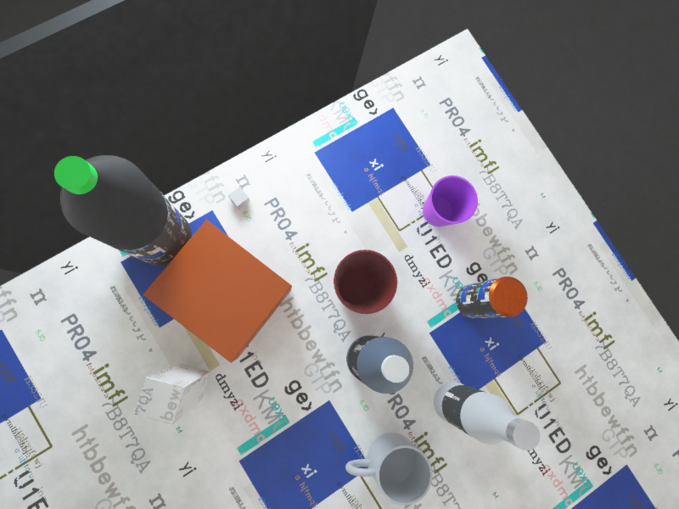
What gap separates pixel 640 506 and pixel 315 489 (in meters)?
0.502

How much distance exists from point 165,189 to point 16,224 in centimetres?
38.4

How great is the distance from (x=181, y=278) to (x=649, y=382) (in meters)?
0.738

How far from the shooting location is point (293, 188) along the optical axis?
2.501ft

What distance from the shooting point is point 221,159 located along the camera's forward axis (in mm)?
1375

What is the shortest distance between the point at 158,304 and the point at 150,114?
498mm

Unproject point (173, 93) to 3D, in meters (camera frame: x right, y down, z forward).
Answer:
(-0.321, -0.311, 0.942)

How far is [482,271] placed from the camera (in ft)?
2.547

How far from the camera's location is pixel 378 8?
1.551 m

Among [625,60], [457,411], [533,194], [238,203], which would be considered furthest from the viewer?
[625,60]

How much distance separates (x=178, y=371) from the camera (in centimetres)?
63.0

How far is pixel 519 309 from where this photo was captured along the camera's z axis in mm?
634

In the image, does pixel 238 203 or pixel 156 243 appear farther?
pixel 238 203

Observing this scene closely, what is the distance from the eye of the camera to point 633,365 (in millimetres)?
781

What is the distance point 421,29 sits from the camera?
5.107ft

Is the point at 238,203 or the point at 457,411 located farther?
the point at 238,203

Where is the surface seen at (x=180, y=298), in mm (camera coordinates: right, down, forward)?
(-206, 56, 630)
